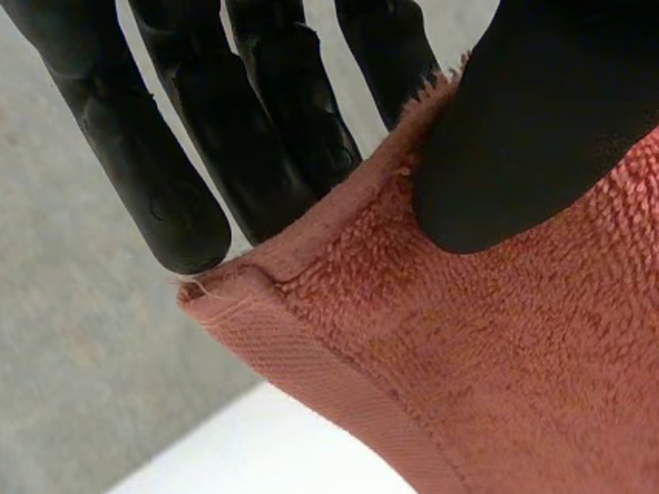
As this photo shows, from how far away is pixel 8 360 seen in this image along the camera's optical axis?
0.650 meters

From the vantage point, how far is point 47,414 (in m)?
0.666

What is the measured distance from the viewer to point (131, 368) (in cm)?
69.5

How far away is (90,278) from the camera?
2.209 feet

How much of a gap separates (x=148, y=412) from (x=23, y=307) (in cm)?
18.0

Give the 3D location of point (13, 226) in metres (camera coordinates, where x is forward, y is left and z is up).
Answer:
(0.645, 0.332, 0.022)

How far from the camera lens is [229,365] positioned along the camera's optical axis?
0.732 m

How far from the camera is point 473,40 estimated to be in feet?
2.688

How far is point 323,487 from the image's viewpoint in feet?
1.701

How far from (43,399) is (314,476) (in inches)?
12.86

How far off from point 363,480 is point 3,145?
0.492 m

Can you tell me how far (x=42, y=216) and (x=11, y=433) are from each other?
0.236 m

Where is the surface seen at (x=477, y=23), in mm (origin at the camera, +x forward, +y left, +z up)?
(818, -200, 301)

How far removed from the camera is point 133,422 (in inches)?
27.49

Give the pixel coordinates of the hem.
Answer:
(349,397)
